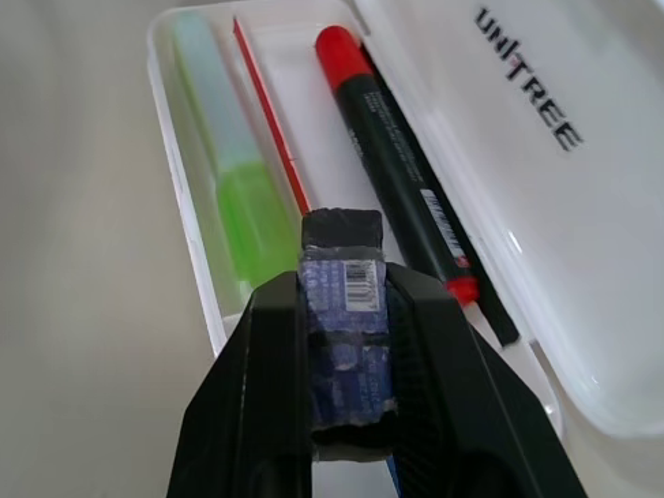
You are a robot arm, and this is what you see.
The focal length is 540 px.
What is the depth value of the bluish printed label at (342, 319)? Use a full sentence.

Looking through the camera, the bluish printed label at (342, 319) is about 0.083 meters away.

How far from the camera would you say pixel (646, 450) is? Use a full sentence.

Along the camera's viewing axis, pixel (646, 450) is 0.169 meters out.

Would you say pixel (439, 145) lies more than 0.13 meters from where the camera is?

Yes

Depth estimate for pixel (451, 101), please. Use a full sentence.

In this image, the depth of pixel (451, 101) is roughly 0.185 meters.

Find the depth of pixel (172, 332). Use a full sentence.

The range from the camera to pixel (172, 332) is 0.166 meters.

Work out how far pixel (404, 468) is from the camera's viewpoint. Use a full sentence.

The estimated depth of pixel (404, 468) from the camera is 0.077 meters.

